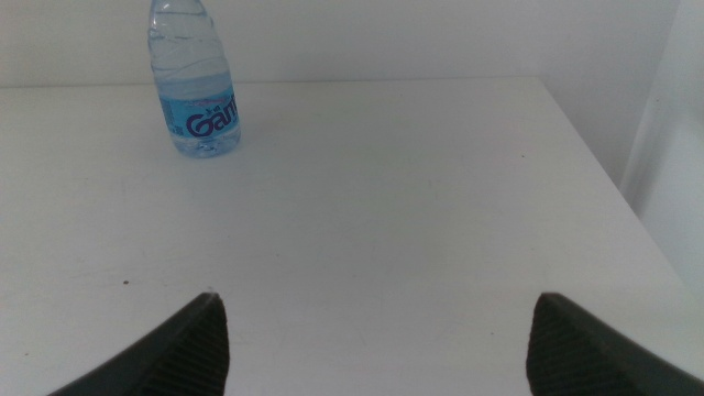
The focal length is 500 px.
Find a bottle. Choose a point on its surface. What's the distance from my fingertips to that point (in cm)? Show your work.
Where the fingertips would meet: at (379, 329), depth: about 11.9 cm
Bottle: at (189, 62), depth: about 42.5 cm
Forward = object depth - fingertip depth = 42.5 - 11.9 = 30.6 cm
Right of the fingertips: about -14.5 cm
Down from the fingertips: about -14.7 cm
Total distance = sqrt(forward^2 + right^2 + down^2) = sqrt(30.6^2 + (-14.5)^2 + (-14.7)^2) = 36.9 cm
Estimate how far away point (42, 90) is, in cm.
59.4
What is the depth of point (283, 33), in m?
0.589
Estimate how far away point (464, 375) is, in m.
0.274
